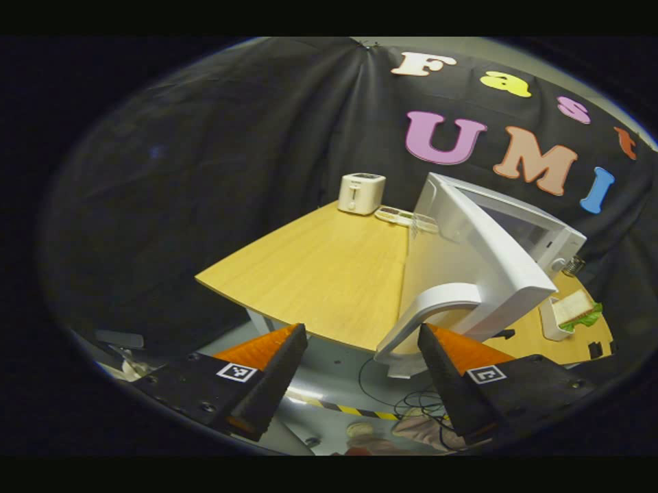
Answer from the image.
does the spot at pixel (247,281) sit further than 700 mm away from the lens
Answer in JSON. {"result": false}
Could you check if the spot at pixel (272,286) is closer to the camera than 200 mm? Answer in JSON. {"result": false}
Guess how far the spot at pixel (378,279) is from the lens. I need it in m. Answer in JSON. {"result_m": 0.413}
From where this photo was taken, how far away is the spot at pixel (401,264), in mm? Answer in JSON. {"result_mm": 475}
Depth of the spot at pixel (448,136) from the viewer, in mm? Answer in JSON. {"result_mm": 638}
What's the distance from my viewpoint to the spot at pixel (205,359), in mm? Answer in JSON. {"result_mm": 79}
